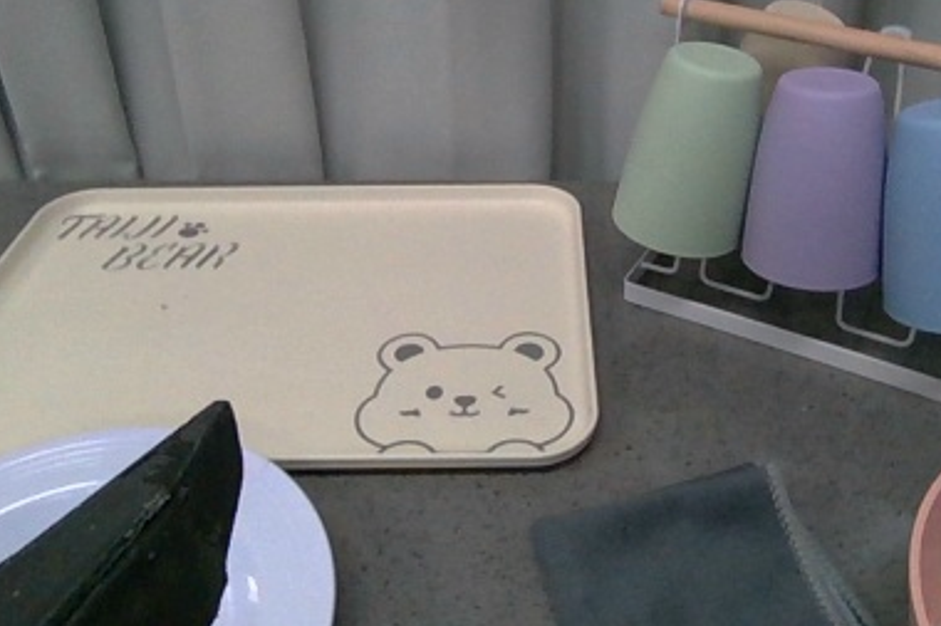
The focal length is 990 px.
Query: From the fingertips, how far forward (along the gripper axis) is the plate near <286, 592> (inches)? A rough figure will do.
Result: 8 inches.
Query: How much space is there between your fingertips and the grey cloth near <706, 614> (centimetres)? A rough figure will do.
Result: 36 centimetres.
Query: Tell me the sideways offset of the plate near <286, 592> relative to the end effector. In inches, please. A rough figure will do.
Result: Left: 5 inches.
